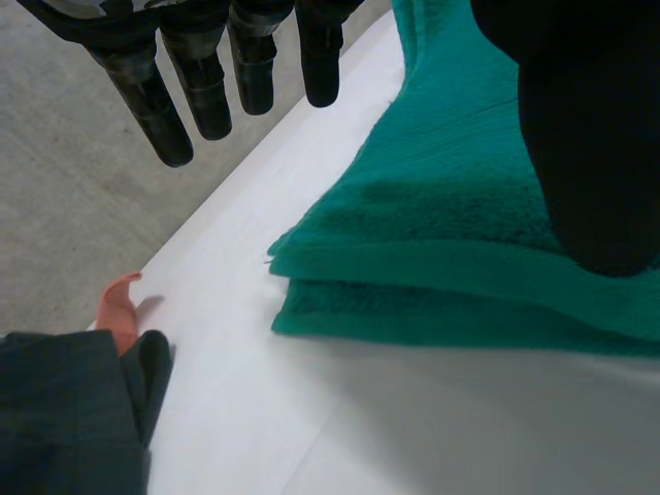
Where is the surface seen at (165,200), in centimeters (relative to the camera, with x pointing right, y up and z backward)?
(-26.2, 8.0, -63.8)

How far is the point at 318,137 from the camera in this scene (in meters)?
0.461

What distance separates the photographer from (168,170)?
0.639 metres

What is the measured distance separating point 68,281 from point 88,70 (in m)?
0.301

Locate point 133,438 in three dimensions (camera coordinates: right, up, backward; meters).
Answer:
(-0.110, -0.105, -0.224)

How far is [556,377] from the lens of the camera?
0.391 feet

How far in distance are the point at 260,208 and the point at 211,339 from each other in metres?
0.173

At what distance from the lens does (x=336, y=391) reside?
0.555 ft

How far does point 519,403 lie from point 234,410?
5.45 inches

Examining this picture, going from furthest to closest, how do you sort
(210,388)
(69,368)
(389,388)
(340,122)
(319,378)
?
(340,122) → (69,368) → (210,388) → (319,378) → (389,388)

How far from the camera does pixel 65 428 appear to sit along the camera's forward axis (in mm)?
225

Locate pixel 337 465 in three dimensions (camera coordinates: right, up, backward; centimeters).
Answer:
(0.2, -7.7, -14.5)

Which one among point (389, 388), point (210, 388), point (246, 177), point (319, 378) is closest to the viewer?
point (389, 388)

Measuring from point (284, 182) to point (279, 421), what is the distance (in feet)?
0.941

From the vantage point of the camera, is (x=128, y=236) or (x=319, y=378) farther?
(x=128, y=236)

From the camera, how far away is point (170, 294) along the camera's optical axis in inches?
15.91

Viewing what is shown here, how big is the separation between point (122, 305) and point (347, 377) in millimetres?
295

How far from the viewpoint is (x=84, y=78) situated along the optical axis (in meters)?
0.568

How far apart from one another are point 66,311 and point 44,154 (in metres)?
0.221

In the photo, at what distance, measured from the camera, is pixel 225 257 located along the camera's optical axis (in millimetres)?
374

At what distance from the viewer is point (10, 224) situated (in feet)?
1.739

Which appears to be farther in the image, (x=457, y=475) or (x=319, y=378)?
(x=319, y=378)

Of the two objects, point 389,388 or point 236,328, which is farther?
point 236,328
